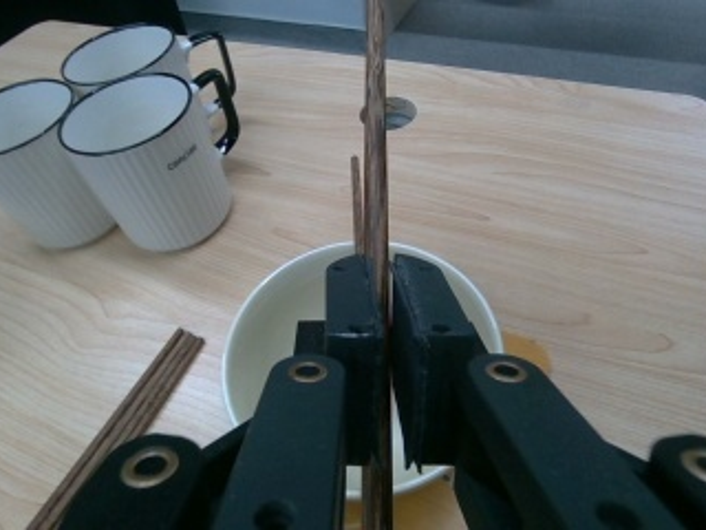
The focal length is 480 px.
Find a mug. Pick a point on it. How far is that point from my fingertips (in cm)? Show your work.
Where the fingertips would meet: pixel (376, 292), depth ≈ 11.2 cm
Mug: pixel (146, 155), depth ≈ 28.2 cm
Ahead = object depth − fingertip depth = 28.2 − 11.2 = 17.0 cm
Right of the fingertips ≈ -12.2 cm
Down from the fingertips ≈ -7.1 cm
Distance = √(ahead² + right² + down²) = √(17.0² + (-12.2)² + (-7.1)²) = 22.1 cm
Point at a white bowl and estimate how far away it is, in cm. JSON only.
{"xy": [285, 299], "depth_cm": 24.3}
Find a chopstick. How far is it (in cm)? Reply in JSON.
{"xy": [133, 416], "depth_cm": 27.3}
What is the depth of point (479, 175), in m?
0.36
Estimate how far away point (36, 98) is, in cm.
35.0
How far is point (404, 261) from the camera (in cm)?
10.6
